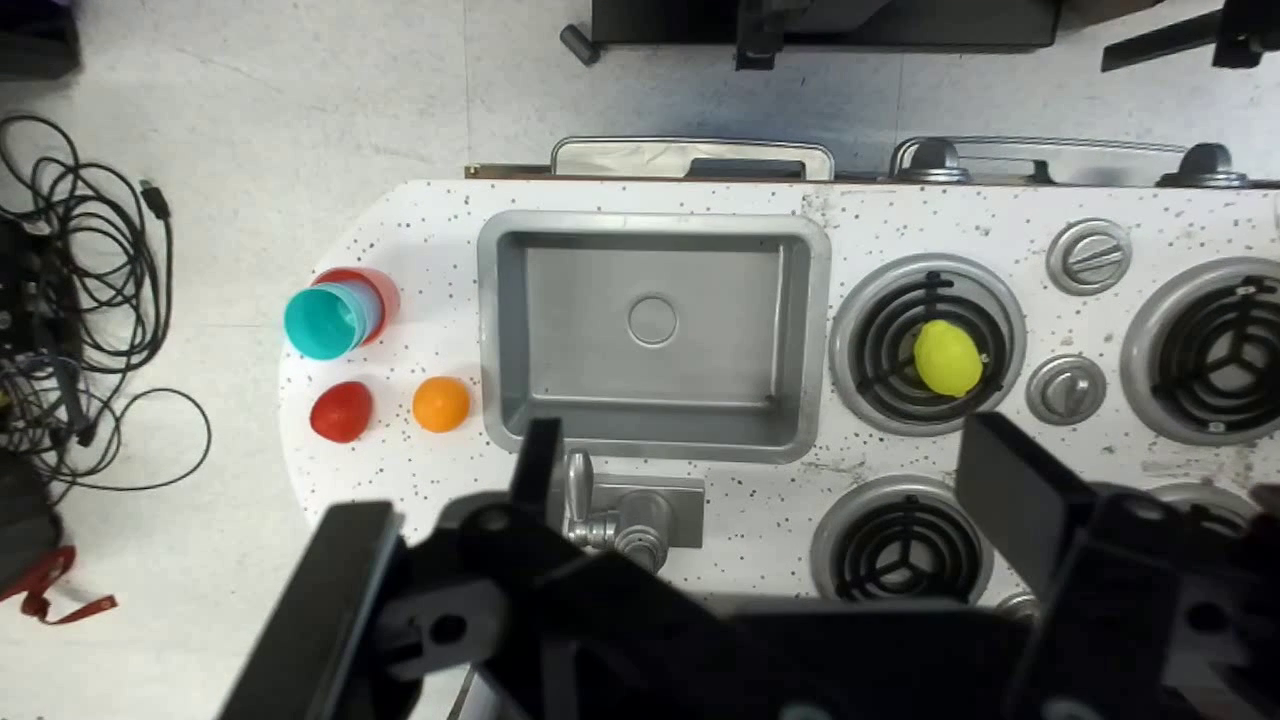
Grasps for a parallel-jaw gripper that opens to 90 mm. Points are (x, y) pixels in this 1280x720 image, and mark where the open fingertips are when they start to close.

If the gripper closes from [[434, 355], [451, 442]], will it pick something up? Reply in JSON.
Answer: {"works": true}

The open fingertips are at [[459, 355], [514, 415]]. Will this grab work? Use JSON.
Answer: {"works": false, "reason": "slips"}

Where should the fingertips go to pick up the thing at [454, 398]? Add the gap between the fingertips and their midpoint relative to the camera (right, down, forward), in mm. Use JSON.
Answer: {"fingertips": [[421, 369], [474, 429]], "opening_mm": 60, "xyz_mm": [-143, 29, 550]}

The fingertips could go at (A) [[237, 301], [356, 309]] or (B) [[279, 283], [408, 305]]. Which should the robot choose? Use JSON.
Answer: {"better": "B", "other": "finger_hits_object"}

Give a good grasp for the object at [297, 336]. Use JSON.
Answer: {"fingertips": [[323, 266], [363, 364]]}

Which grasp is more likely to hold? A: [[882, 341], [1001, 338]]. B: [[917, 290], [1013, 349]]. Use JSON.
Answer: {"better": "A", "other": "slips"}

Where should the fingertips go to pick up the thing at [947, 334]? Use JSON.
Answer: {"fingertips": [[904, 383], [975, 322]]}

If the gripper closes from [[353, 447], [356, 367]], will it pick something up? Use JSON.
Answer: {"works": true}

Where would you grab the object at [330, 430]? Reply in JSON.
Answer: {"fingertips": [[299, 393], [393, 426]]}

